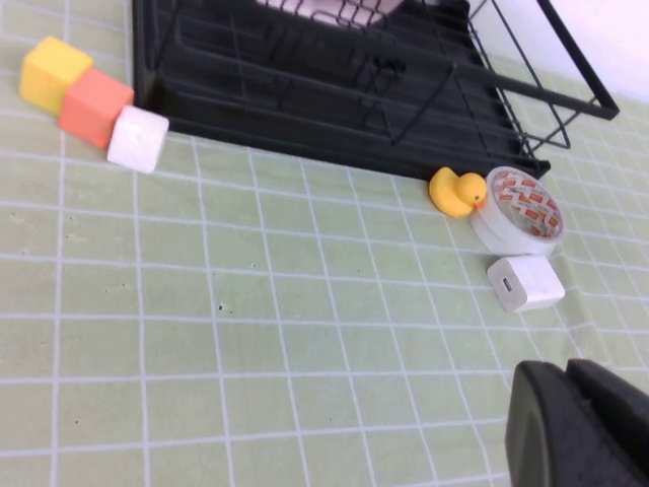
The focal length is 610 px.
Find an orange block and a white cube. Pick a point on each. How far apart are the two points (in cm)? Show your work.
Orange block: at (95, 100), depth ≈ 42.1 cm
White cube: at (140, 129), depth ≈ 42.5 cm
Offset in the image plane ≈ 3.4 cm
Depth offset = 42.5 − 42.1 = 0.4 cm
Total distance = √(offset in the image plane² + depth offset²) = √(3.4² + 0.4²) = 3.4 cm
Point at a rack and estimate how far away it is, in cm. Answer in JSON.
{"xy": [400, 93], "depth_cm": 64.0}
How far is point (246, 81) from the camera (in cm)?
51.6
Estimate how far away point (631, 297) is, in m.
0.661
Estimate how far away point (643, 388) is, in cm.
58.4
